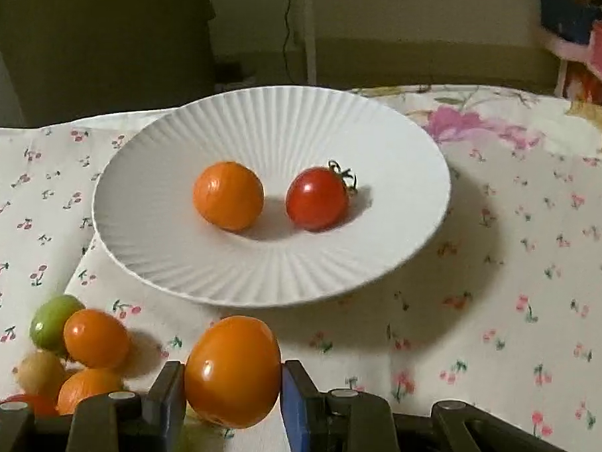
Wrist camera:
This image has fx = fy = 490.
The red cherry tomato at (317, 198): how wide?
I'd estimate 3.7 centimeters.
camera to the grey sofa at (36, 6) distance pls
The grey sofa at (36, 6) sits about 42.0 centimeters away.
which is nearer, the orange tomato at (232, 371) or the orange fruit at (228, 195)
The orange tomato.
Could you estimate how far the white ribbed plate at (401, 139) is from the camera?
Around 30.1 centimeters.
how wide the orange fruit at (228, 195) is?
Maybe 4.3 centimeters.
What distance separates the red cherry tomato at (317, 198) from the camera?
Depth: 27.7 centimeters.
